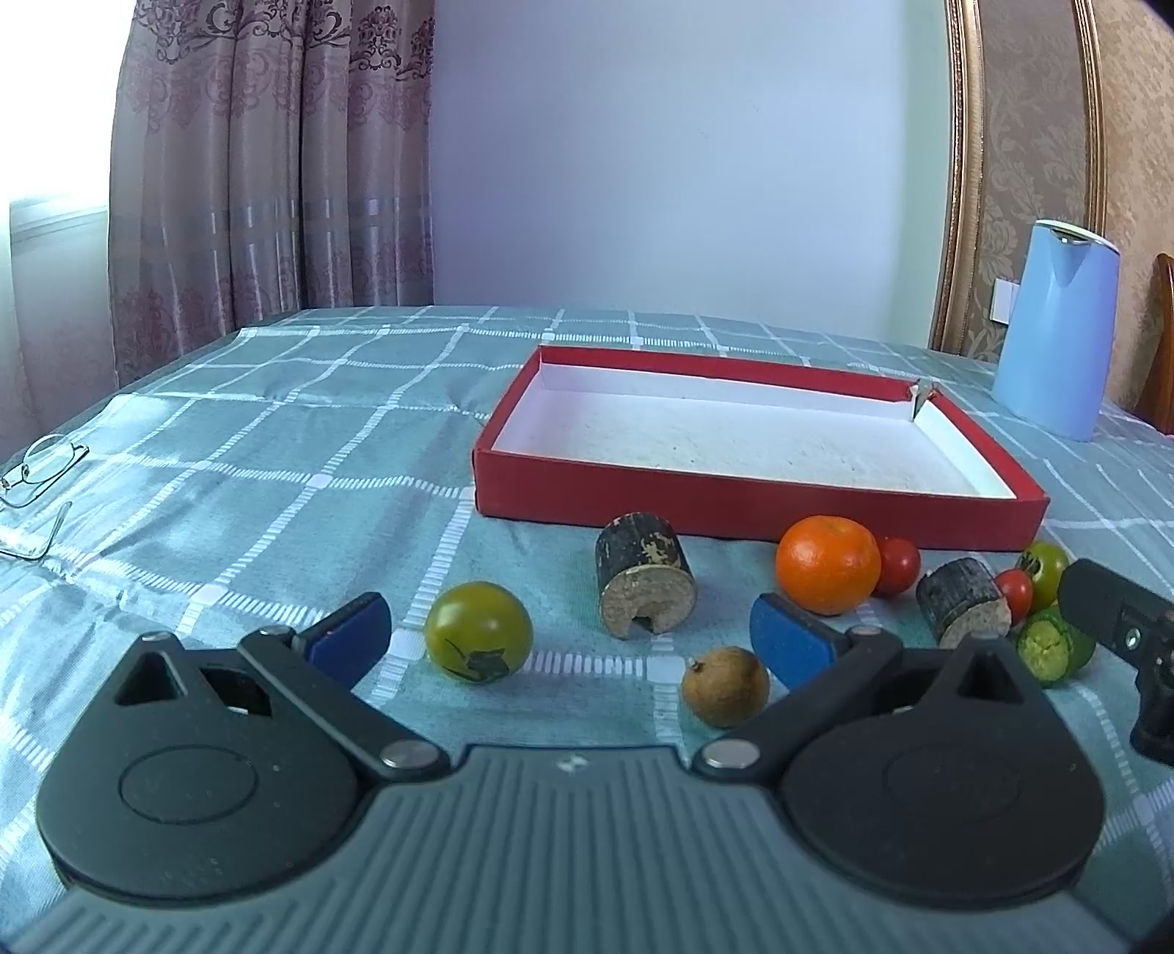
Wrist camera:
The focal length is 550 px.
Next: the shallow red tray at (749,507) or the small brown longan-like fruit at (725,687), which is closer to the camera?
The small brown longan-like fruit

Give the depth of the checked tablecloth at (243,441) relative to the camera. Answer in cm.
31.0cm

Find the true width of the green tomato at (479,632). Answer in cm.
3.3cm

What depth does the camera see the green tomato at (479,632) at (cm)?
15.4cm

